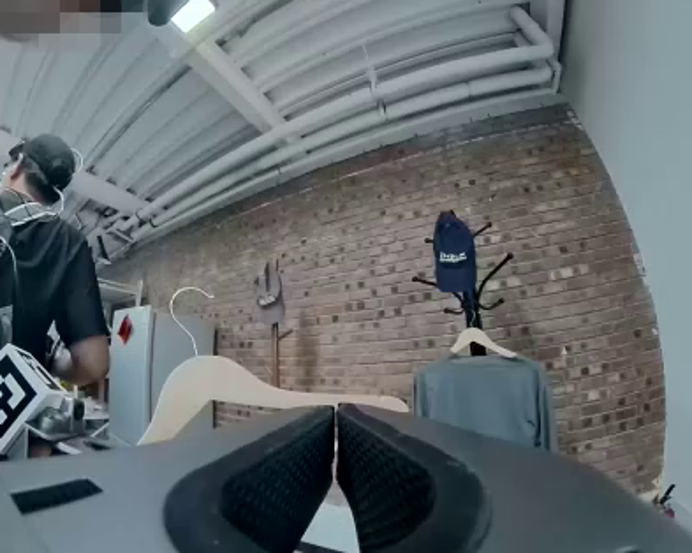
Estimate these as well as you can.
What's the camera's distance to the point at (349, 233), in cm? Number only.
163
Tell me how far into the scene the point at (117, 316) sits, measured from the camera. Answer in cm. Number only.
146
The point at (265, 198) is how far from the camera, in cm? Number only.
201
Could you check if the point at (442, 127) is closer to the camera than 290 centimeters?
Yes.
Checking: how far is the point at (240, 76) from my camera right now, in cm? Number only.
133
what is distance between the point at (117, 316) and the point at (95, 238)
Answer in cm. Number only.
159
